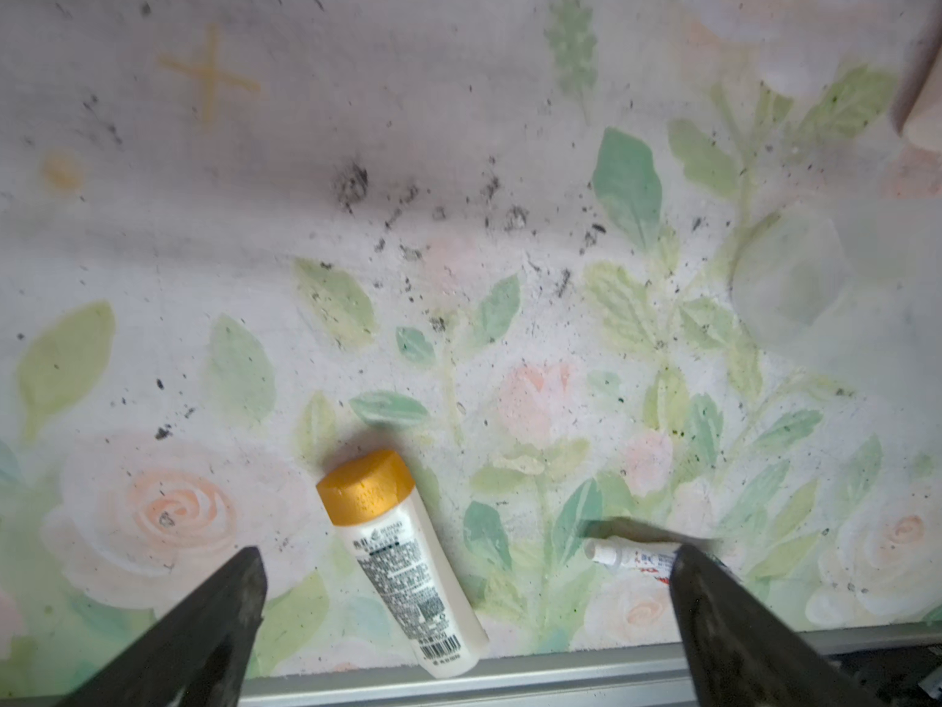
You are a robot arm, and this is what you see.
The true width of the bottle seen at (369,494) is 3.5 centimeters.
